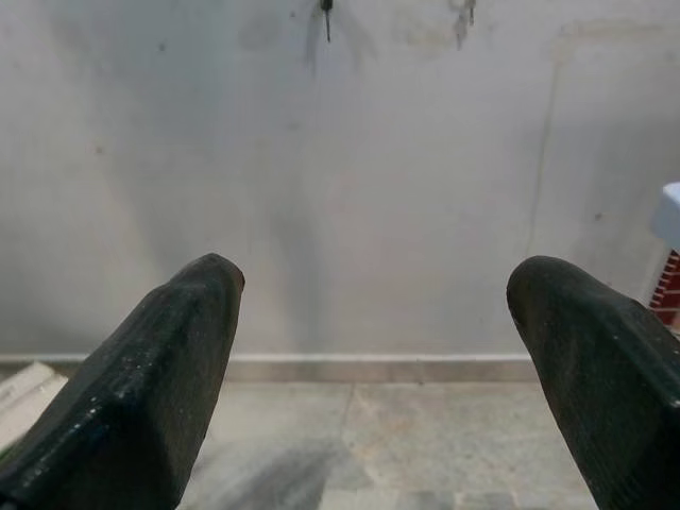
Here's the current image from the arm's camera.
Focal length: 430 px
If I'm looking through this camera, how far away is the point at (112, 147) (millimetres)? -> 886 millimetres
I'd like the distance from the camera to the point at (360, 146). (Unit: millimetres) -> 851 millimetres
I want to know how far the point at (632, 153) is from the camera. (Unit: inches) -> 32.6 inches
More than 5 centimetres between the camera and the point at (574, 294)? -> yep
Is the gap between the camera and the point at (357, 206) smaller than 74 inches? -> yep
